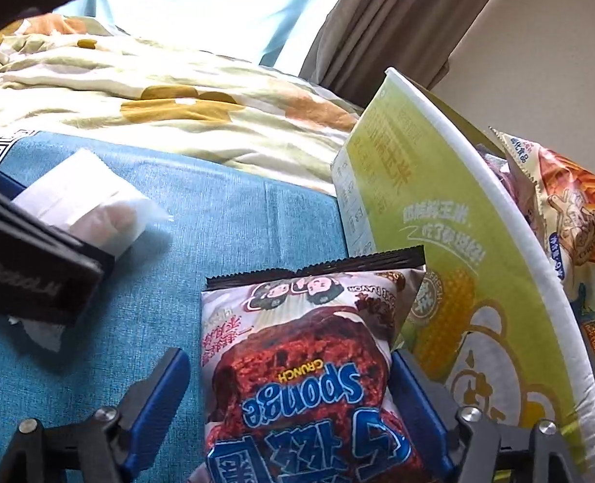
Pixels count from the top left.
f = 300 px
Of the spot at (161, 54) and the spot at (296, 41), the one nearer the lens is the spot at (161, 54).
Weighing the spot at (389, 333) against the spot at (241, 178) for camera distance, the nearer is the spot at (389, 333).
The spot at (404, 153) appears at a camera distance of 18.4 cm.
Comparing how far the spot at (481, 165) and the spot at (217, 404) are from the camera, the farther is the spot at (481, 165).
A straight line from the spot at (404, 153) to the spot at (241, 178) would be 12.4 cm long.
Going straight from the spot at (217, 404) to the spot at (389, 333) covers 6.5 cm.
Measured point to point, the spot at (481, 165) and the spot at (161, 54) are 93.9 cm apart.
